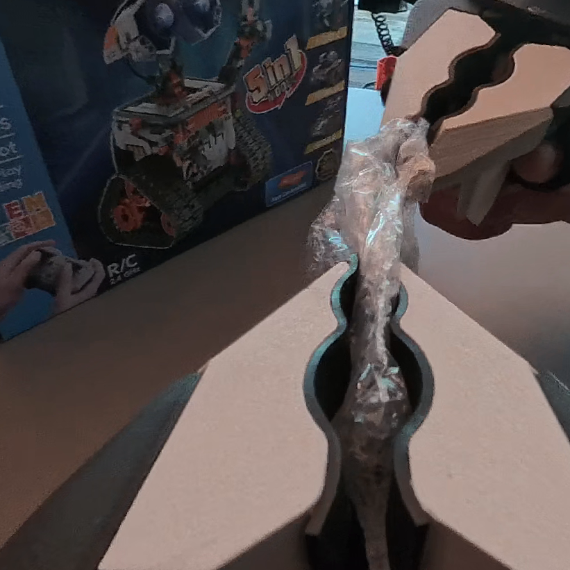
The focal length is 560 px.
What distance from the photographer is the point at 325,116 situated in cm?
48.5

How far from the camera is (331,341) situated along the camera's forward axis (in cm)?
10.2

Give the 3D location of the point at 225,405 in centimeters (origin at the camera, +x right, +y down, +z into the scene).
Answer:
(-0.9, 2.0, 9.0)

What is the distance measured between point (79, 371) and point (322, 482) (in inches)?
12.36

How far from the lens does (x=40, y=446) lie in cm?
31.6

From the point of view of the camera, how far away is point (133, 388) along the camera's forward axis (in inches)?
13.57

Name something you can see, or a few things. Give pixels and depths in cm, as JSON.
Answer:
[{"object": "box", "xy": [51, 90], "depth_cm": 32.9}, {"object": "plastic wrap", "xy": [371, 228], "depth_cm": 13.7}]

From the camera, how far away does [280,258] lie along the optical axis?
17.30 inches

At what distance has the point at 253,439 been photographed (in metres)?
0.082

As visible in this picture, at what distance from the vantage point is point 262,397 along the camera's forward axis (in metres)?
0.090

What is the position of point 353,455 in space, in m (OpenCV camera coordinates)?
(0.016, 0.038, 0.119)

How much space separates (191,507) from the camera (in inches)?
2.87
